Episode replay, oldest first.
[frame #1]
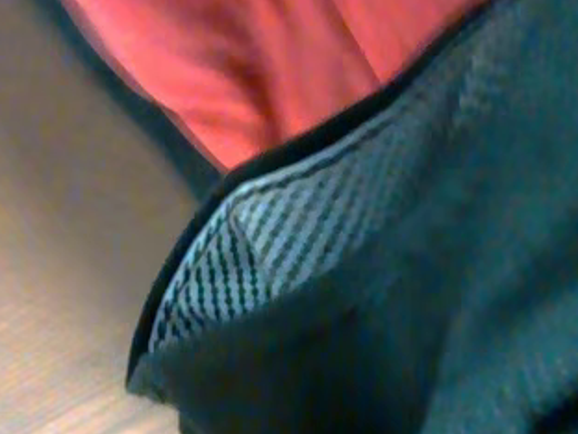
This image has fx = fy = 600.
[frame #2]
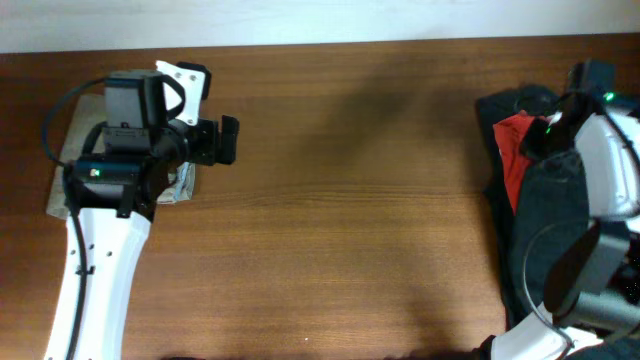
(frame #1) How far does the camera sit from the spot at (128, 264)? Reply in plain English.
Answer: 22.9 centimeters, roughly.
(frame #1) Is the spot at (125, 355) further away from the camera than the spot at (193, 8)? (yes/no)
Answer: yes
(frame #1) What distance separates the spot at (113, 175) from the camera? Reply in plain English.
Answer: Approximately 22.3 centimeters.
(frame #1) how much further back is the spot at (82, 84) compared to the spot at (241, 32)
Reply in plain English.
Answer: by 3.0 centimeters
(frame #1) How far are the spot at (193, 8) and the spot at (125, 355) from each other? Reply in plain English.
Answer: Somewhere around 13.1 centimeters.
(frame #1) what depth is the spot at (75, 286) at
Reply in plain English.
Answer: Maybe 23.2 centimeters.
